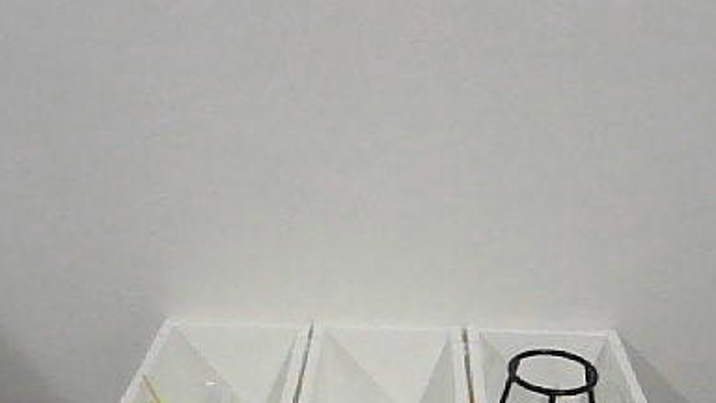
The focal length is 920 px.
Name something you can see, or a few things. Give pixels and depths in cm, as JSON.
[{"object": "black metal tripod stand", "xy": [592, 370], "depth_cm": 93.9}]
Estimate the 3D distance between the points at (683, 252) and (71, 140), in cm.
61.4
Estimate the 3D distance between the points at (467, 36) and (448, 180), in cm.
13.5
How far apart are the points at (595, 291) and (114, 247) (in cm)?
49.0
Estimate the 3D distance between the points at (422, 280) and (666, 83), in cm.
29.7
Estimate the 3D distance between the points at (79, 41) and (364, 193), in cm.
30.2
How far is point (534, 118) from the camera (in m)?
0.86
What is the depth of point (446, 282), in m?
0.94
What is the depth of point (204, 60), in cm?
85.5
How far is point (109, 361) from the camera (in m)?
0.99
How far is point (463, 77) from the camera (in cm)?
85.0
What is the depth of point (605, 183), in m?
0.88
